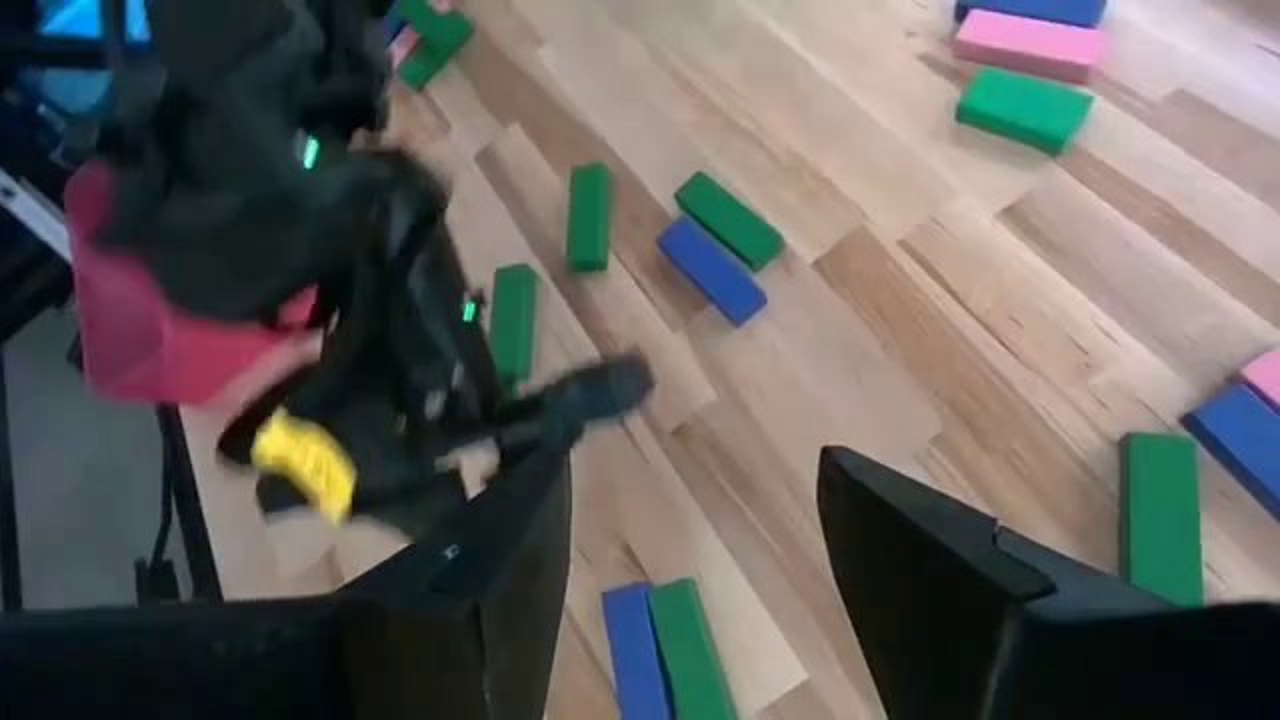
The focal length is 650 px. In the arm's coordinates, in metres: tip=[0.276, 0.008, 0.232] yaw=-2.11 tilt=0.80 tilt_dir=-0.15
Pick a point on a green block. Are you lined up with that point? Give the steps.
Green block: pixel (1021, 107)
Going straight down, the gripper lands at: (854, 562)
Error right in the image ≈ 0.114 m
Error up in the image ≈ 0.234 m
Image right, in the arm's axes = (cos(yaw), sin(yaw)) = (cos(-2.11), sin(-2.11)) = (-0.513, -0.858)
Image up, in the arm's axes = (-sin(yaw), cos(yaw)) = (0.858, -0.513)
Move = error right * image right + error up * image up = 0.114 * (-0.513, -0.858) + 0.234 * (0.858, -0.513) = (0.142, -0.218) m
Target = tip + move = (0.276, 0.008) + (0.142, -0.218) = (0.418, -0.210) m
Length of the move = sqrt(0.142^2 + (-0.218)^2) = 0.260 m
Lined up (within 0.02 m)? 0.260 >= 0.02, so no
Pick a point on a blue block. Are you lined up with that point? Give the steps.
Blue block: pixel (723, 279)
Going straight down, the gripper lands at: (854, 562)
Error right in the image ≈ -0.056 m
Error up in the image ≈ 0.159 m
Image right, in the arm's axes = (cos(yaw), sin(yaw)) = (cos(-2.11), sin(-2.11)) = (-0.513, -0.858)
Image up, in the arm's axes = (-sin(yaw), cos(yaw)) = (0.858, -0.513)
Move = error right * image right + error up * image up = -0.056 * (-0.513, -0.858) + 0.159 * (0.858, -0.513) = (0.165, -0.034) m
Target = tip + move = (0.276, 0.008) + (0.165, -0.034) = (0.441, -0.026) m
Length of the move = sqrt(0.165^2 + (-0.034)^2) = 0.168 m
Lined up (within 0.02 m)? 0.168 >= 0.02, so no
